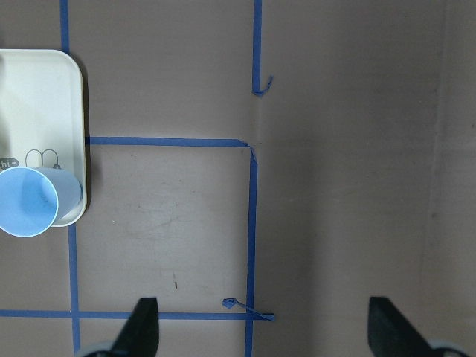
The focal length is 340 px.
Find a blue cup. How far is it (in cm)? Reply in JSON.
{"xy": [37, 196], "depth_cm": 44.2}
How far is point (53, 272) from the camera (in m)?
0.469
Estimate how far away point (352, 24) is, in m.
0.433
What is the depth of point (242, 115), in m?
0.445
